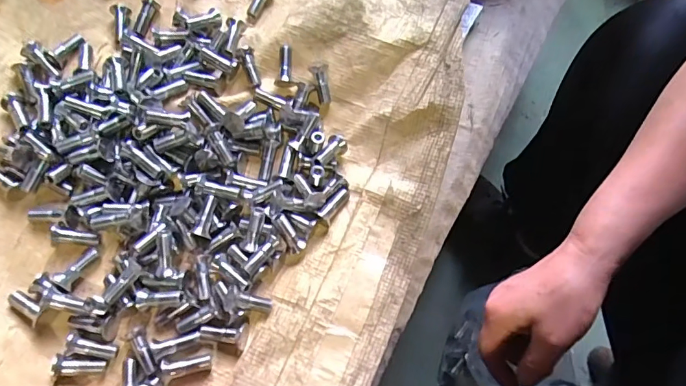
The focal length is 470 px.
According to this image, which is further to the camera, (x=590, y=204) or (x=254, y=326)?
(x=254, y=326)

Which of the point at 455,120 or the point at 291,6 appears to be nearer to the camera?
the point at 455,120

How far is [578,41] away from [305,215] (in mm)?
740

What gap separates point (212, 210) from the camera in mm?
386

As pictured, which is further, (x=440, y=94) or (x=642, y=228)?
(x=440, y=94)

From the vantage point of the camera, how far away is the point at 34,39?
434mm

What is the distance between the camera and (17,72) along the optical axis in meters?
0.416

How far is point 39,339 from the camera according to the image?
35.9cm

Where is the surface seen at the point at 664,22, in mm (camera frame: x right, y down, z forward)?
(251, -133, 363)

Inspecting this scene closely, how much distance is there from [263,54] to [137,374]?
289mm

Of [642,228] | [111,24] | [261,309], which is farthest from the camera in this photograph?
[111,24]

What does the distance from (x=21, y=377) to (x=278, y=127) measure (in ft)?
0.872

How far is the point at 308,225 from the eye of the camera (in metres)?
0.386

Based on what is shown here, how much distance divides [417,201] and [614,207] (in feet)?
0.458

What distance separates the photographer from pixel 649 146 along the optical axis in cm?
31.7

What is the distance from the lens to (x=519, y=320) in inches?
12.94

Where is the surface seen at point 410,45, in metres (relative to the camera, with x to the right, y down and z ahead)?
(0.060, -0.130, 0.409)

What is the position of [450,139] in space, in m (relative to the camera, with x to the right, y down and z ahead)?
(0.089, -0.044, 0.385)

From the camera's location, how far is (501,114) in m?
0.476

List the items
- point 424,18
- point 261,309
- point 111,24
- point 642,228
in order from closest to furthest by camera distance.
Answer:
point 642,228
point 261,309
point 424,18
point 111,24

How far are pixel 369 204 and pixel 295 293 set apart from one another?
3.76 inches

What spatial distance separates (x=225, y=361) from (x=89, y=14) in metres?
0.358

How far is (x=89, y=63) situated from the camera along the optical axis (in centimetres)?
43.1
